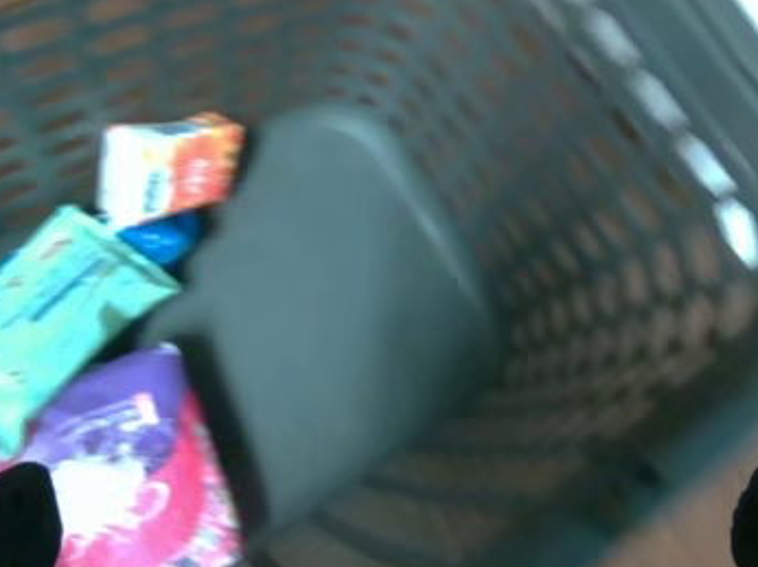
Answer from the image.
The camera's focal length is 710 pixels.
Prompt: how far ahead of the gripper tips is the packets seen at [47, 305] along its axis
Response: 23.6 cm along the approach axis.

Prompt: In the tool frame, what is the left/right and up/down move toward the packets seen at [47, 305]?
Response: The alignment correction needed for the packets seen at [47, 305] in the gripper frame is 17.3 cm left and 10.7 cm down.

